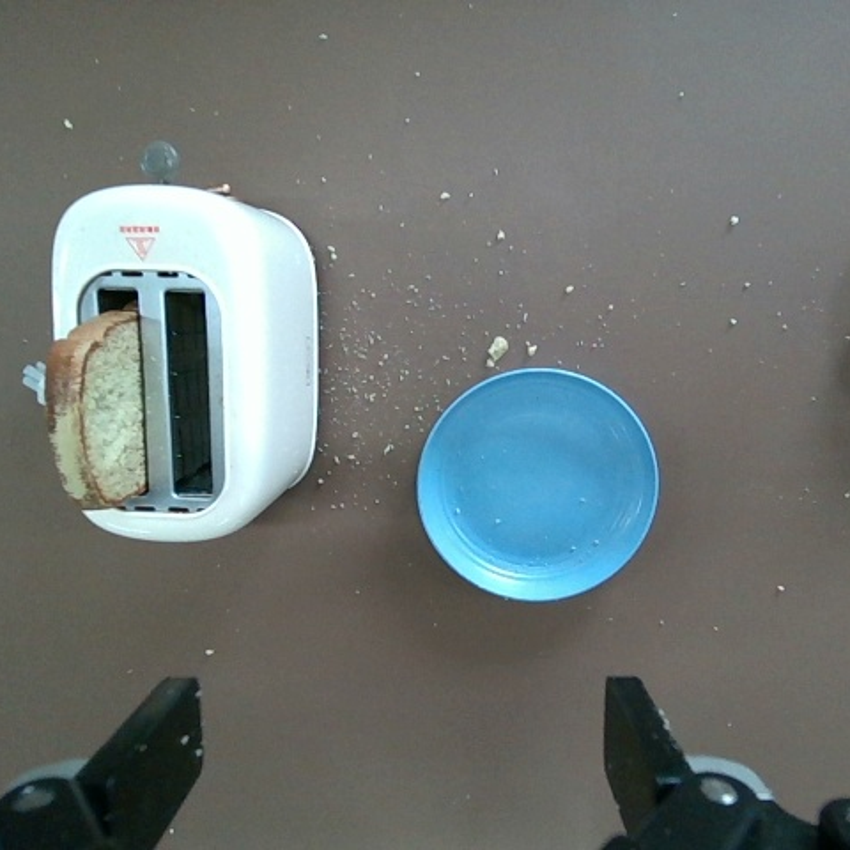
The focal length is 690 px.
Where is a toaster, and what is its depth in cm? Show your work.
Position in the image: (216, 273)
Opposite edges: (185, 186), (185, 540)
Size in the image = 540 - 186 = 354 px
Physical size ≈ 21.7 cm
Depth = focal length * physical size / size in the image = 690 * 21.7 / 354 = 42.3 cm
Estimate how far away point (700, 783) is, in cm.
10.6
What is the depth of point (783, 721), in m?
0.621
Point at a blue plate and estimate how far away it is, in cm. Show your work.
Position in the image: (539, 470)
Opposite edges: (418, 484), (657, 484)
Size in the image = 657 - 418 = 239 px
Physical size ≈ 19.6 cm
Depth = focal length * physical size / size in the image = 690 * 19.6 / 239 = 56.6 cm
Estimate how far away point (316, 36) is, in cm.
52.8
